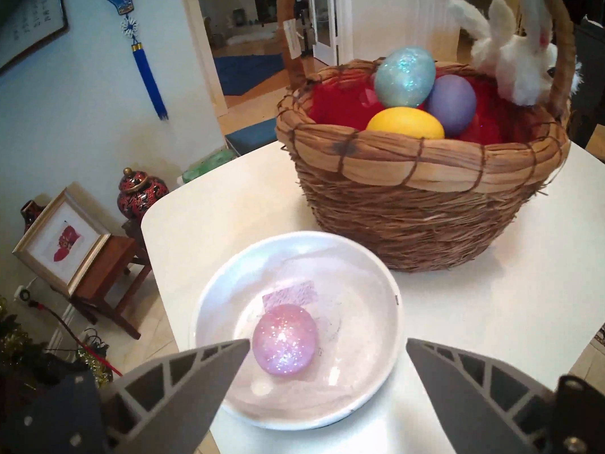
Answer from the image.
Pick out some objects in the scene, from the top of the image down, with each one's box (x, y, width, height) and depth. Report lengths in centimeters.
1. blue glitter egg: [374, 46, 62, 62], 17.2 cm
2. purple egg: [426, 75, 51, 62], 18.1 cm
3. yellow egg: [367, 107, 78, 32], 17.0 cm
4. red and black vase: [117, 167, 52, 56], 99.5 cm
5. white bowl: [190, 232, 213, 198], 21.6 cm
6. small wooden stool: [70, 235, 82, 105], 94.3 cm
7. pink glitter egg: [252, 304, 66, 71], 16.1 cm

